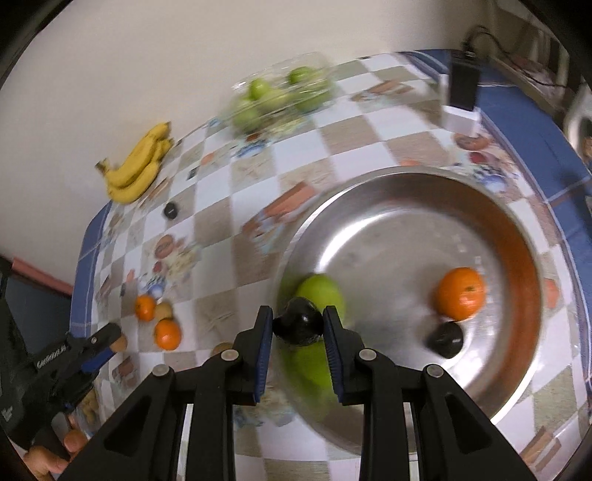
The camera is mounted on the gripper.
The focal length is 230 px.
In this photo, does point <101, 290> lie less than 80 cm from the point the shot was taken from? yes
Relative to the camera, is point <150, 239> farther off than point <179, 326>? yes
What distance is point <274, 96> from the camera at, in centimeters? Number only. 25.1
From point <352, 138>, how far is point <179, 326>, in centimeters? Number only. 31.1
